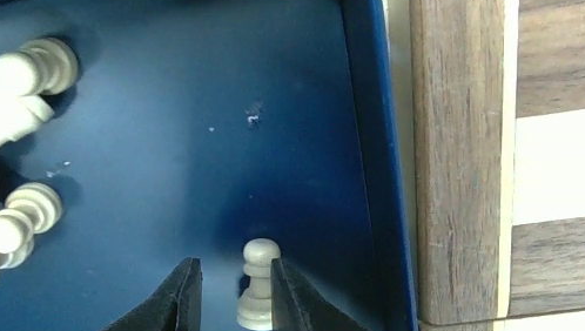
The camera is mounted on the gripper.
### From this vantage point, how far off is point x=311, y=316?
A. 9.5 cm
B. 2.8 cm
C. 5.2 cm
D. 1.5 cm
A

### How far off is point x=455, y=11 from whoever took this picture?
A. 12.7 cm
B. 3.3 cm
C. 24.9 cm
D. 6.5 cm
A

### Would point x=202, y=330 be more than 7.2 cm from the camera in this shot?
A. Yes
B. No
A

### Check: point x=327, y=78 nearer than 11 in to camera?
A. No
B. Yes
B

